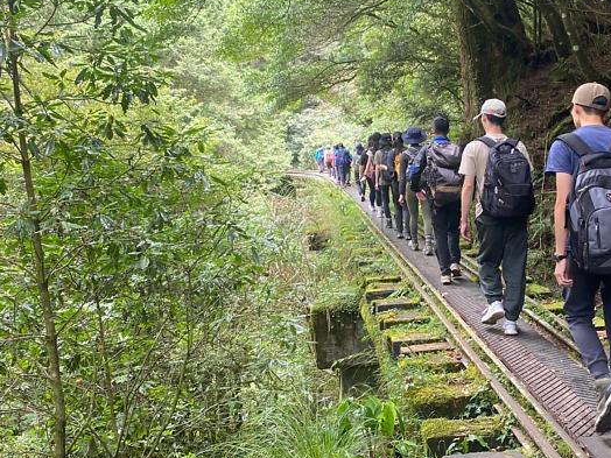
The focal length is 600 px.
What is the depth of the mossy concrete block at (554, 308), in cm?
620.1
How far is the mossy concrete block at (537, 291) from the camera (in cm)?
686.3
